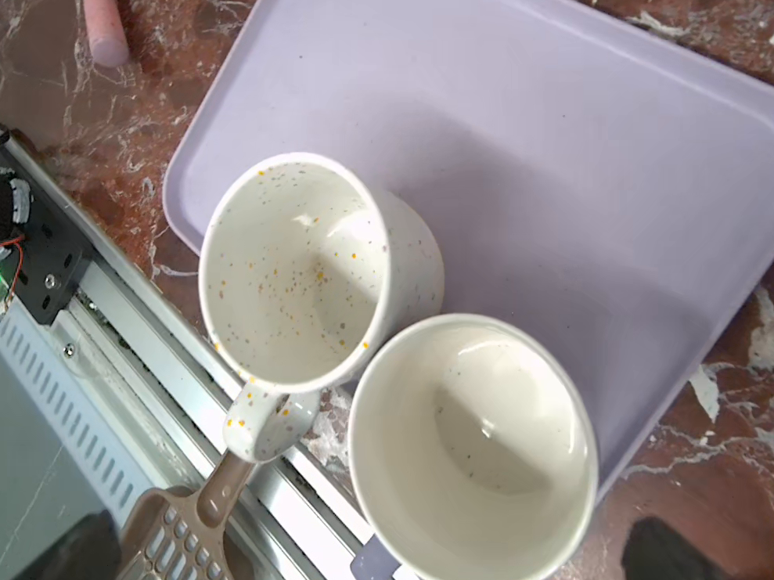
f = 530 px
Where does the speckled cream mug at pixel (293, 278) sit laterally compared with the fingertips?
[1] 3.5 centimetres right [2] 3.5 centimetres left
2
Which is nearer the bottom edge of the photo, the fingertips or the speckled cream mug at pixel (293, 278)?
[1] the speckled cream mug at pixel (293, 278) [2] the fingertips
2
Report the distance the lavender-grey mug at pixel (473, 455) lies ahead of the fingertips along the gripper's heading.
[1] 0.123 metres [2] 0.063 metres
1
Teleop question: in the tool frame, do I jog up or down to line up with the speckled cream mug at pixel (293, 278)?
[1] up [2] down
2
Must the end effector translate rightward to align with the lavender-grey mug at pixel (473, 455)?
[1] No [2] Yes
2
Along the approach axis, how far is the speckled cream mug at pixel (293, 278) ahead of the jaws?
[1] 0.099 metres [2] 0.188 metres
2
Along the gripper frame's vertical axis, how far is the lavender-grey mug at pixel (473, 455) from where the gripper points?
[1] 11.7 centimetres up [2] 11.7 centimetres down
2
